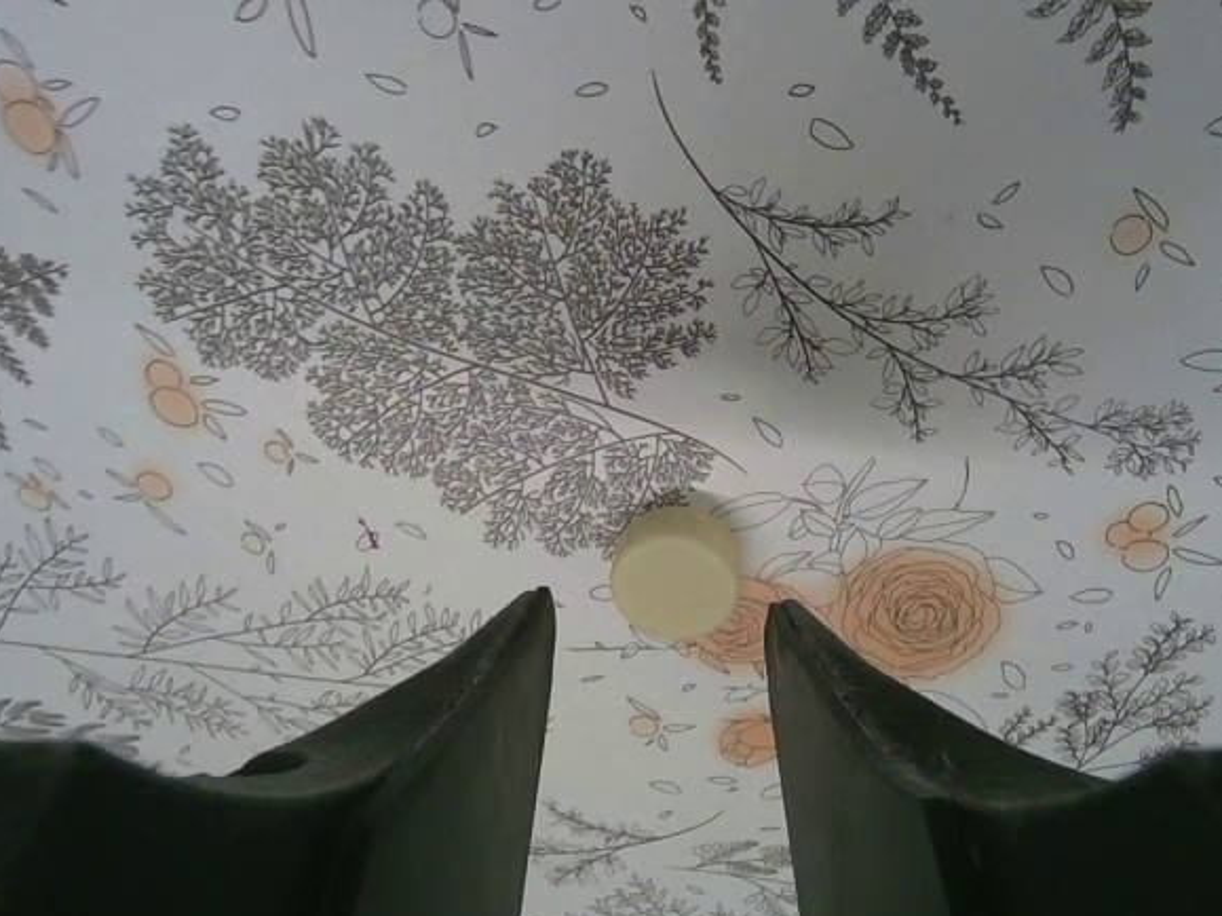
the pale yellow cap camera depth (mm): 184
width of the pale yellow cap (mm): 29
